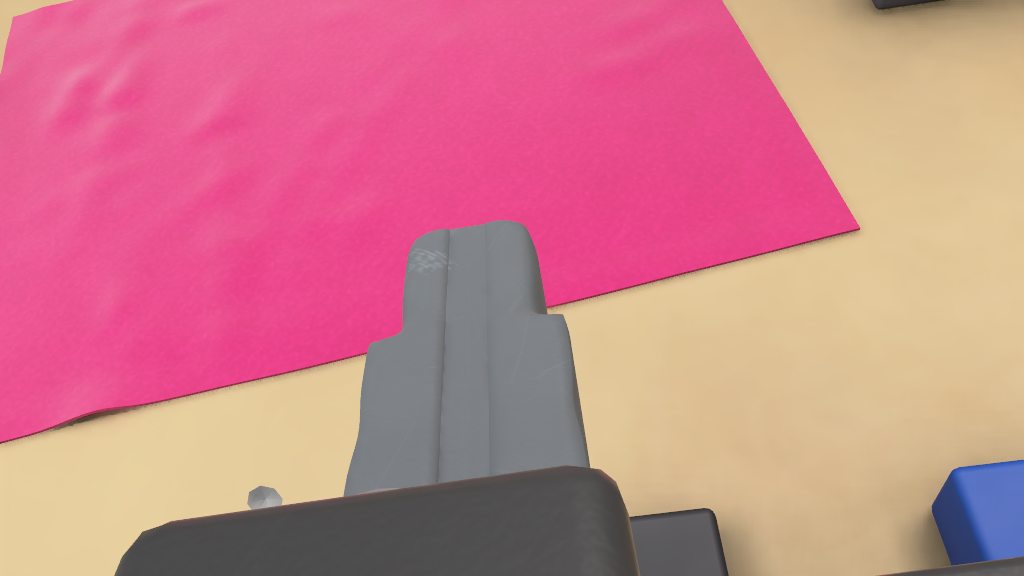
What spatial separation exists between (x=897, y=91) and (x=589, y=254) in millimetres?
152

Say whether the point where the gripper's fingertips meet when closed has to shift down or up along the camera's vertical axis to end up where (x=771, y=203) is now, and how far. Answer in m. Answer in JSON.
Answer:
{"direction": "up", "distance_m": 0.034}

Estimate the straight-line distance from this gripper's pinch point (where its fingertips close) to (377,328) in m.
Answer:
0.19

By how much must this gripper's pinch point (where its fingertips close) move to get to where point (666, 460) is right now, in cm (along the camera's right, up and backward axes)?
(5.6, -5.5, -14.1)

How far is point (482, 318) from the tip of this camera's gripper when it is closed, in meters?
0.03

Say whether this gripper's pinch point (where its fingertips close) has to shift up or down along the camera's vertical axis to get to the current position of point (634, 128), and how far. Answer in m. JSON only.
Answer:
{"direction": "up", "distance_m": 0.069}

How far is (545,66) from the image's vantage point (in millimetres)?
422

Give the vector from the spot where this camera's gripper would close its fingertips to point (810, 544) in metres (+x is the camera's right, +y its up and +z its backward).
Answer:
(0.095, -0.076, -0.119)

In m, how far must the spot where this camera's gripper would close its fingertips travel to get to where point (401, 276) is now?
0.20

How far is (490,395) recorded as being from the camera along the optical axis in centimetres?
11.2

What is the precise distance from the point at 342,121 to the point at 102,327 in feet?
0.45

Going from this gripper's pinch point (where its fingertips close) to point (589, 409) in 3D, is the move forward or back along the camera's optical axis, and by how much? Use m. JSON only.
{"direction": "forward", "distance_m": 0.156}

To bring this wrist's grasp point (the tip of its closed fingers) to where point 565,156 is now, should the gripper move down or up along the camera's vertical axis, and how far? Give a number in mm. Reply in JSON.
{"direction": "up", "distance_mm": 56}

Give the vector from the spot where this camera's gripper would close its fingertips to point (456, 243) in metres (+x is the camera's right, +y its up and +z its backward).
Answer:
(-0.004, 0.008, 0.012)

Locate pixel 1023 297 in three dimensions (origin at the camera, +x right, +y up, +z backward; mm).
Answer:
(178, -3, -318)

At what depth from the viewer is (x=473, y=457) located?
0.10 metres

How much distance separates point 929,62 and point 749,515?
22.5 cm

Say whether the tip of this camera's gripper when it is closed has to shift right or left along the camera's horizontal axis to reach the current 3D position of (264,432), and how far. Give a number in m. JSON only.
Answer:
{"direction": "left", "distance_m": 0.083}

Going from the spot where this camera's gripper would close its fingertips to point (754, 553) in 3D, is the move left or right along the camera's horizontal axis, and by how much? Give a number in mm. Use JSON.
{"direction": "right", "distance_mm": 79}

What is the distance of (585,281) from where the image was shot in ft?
1.13
